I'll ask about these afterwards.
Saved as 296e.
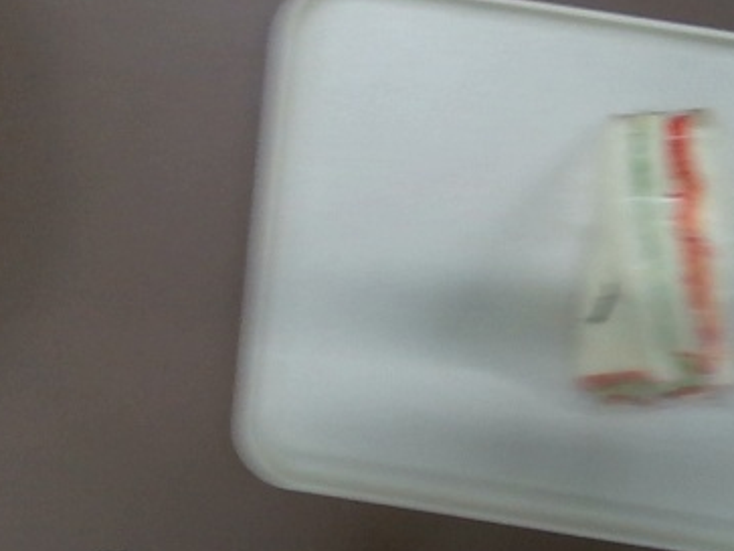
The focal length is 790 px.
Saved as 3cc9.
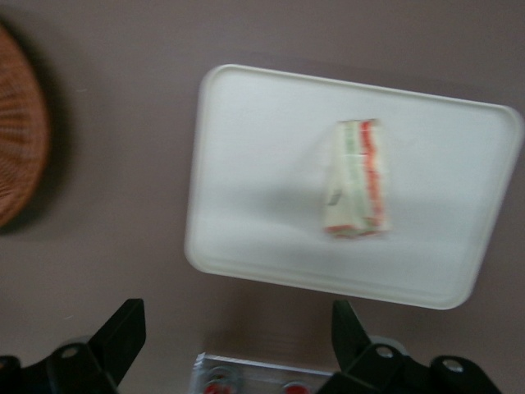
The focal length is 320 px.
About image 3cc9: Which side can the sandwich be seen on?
Right

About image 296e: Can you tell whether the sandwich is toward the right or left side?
Right

